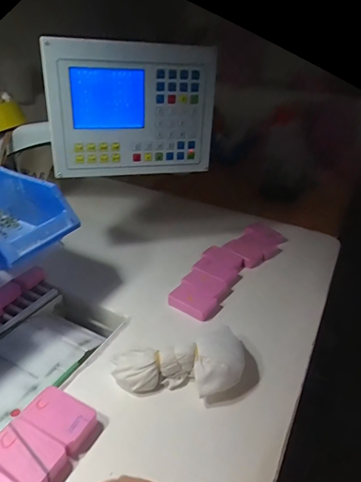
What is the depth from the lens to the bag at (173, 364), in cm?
45.4
